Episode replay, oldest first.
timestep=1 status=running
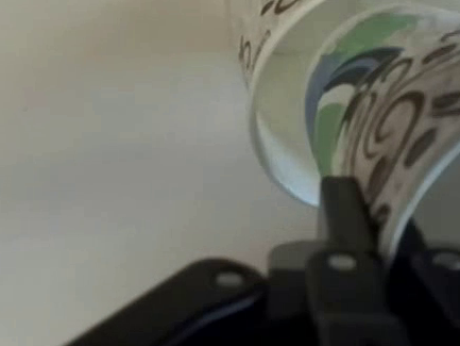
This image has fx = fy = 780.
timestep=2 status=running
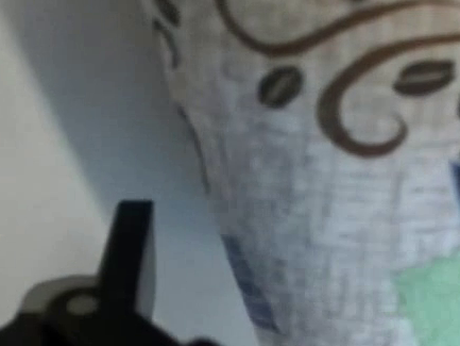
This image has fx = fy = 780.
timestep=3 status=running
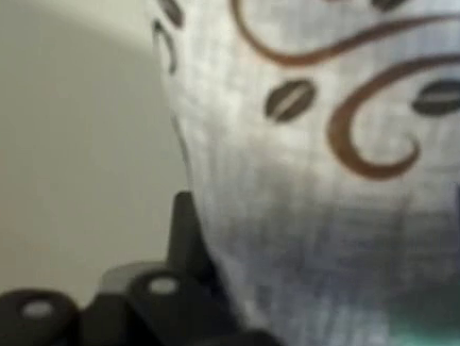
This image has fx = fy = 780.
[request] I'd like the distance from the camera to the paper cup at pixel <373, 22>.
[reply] 0.100 meters.
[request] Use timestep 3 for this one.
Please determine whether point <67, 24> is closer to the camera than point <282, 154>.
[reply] No.
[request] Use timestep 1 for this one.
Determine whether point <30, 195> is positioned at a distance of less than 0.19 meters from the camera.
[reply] No.
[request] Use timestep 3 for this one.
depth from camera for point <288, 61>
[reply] 0.104 meters.
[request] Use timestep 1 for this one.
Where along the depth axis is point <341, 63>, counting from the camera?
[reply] 0.215 meters.
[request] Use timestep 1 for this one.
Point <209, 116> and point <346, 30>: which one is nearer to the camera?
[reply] Point <346, 30>.
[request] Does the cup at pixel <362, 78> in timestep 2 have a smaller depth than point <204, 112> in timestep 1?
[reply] Yes.
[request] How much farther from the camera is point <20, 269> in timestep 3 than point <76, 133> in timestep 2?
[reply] 0.343 meters.
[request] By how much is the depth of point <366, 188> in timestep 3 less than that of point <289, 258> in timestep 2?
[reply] 0.027 meters.
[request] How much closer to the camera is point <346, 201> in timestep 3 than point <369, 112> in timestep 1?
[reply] 0.059 meters.
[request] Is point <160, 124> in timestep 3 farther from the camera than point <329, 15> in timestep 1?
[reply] Yes.
